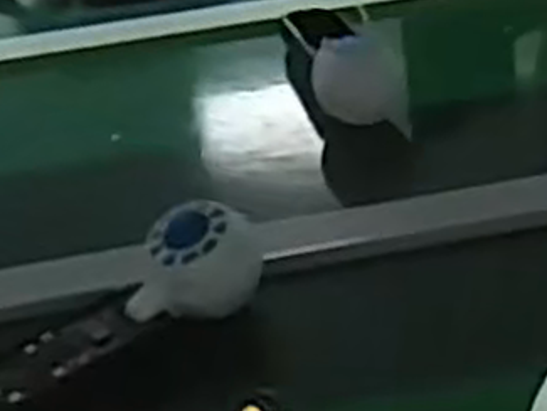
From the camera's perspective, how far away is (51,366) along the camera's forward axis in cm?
65.9

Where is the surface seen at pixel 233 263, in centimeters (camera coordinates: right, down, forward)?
(-2.2, 3.1, 69.6)

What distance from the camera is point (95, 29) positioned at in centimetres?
110.9

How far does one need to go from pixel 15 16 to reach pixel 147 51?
19.0 centimetres

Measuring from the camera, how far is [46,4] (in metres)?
1.219

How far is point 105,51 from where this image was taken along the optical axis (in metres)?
1.096

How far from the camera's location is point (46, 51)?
42.67 inches

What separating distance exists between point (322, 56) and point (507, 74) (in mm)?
350

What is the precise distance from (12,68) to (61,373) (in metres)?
0.459

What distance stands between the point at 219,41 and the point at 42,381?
1.704ft

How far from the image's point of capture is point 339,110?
0.889 meters

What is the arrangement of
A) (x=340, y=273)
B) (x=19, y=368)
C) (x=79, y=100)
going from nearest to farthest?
(x=19, y=368)
(x=340, y=273)
(x=79, y=100)

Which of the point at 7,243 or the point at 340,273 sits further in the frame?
the point at 7,243

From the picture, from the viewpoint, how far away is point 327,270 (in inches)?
29.62

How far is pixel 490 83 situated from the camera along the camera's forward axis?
1.144 meters

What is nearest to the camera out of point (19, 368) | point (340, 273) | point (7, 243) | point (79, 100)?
point (19, 368)

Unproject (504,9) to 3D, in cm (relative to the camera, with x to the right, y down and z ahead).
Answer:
(20.2, -17.2, 111.1)

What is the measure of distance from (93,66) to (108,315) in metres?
0.416

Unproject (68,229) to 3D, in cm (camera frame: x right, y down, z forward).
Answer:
(-14.5, 1.7, 91.6)

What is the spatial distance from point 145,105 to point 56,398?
40.5 cm

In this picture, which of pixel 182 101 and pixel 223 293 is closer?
pixel 223 293

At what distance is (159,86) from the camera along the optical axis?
1.044 metres
